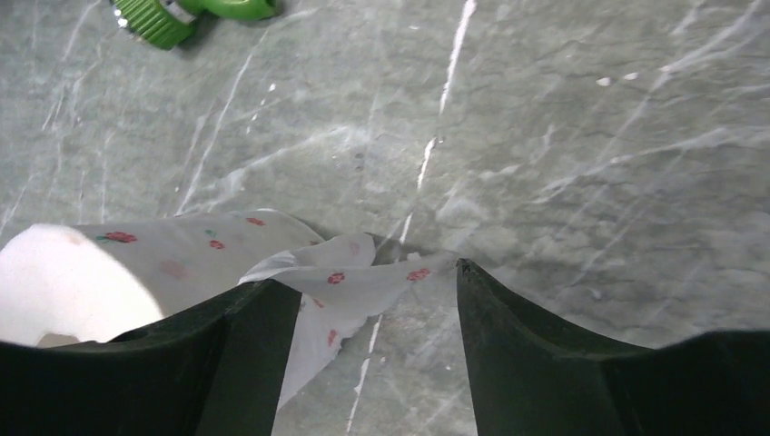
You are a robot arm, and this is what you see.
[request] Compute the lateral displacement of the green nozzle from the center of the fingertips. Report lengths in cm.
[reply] 12.3 centimetres to the left
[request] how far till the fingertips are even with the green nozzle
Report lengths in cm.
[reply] 13.9 centimetres
